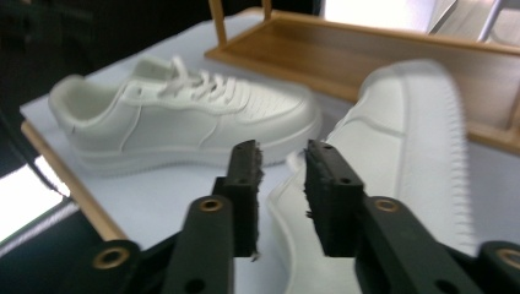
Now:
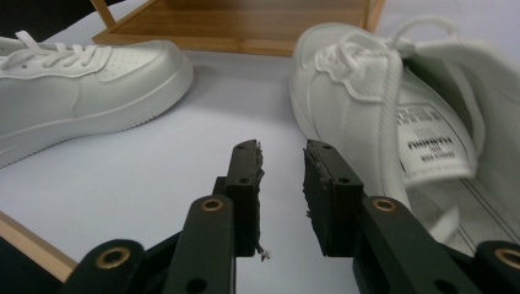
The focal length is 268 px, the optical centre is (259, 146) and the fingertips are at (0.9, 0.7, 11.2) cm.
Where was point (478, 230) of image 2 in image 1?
out of view
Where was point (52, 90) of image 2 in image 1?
[192, 121]
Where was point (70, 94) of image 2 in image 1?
[206, 128]
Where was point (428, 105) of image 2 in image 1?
out of view
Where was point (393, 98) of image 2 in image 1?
out of view
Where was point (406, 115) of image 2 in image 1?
out of view
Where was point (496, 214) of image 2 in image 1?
out of view
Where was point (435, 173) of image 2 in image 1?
out of view
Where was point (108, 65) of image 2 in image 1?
[248, 106]
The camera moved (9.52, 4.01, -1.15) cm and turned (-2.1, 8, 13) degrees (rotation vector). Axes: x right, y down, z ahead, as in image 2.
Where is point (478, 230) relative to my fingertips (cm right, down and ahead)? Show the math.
Match in image 1: out of view, so can't triangulate
Depth ≈ 15.7 cm
Right of the camera ≈ 13.0 cm
Down from the camera ≈ 5.0 cm
Offset = (right, down, depth) − fingertips = (13.0, 5.0, 15.7) − (0.9, 0.7, 11.2) = (12.1, 4.3, 4.5) cm
Between the fingers? no
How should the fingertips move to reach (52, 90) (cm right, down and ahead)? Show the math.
Match in image 1: (192, 121)
Lens distortion: small
Corrected for the turn = (192, 121) rotated by (2.1, -8, -13) degrees = (145, 131)
Disparity in x = 145 − 52 = 93 px
Pixels from centre = 145 − 259 = -114 px
Depth = (focal length × move right − pixels from centre × move ahead) ÷ disparity = (268 × 9.52 − (-114) × (-1.15)) ÷ 93 = (2551.36 − 131.1) ÷ 93 = 2420.26 ÷ 93 = 26.0 cm
Right of the camera ≈ -20.4 cm
Down from the camera ≈ -5.6 cm
Offset = (right, down, depth) − fingertips = (-20.4, -5.6, 26.0) − (0.9, 0.7, 11.2) = (-21.3, -6.3, 14.8) cm
Between the fingers? no
